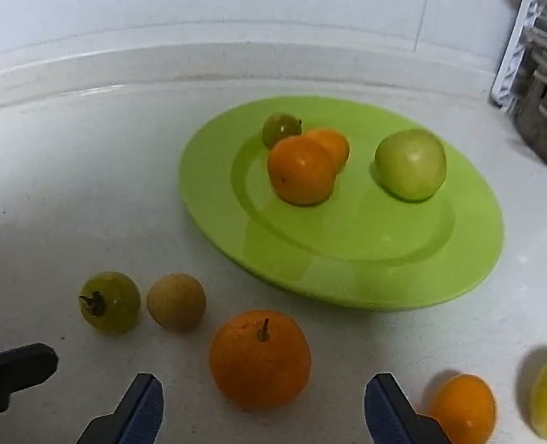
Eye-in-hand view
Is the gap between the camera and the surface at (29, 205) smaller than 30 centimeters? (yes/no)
Yes
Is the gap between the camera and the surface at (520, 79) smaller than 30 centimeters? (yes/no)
No
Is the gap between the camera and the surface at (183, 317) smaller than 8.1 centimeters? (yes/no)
No
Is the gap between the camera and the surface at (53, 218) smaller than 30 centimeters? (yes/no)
Yes
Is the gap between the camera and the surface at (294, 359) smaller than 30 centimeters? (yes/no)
Yes
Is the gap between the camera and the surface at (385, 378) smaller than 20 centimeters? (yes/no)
Yes
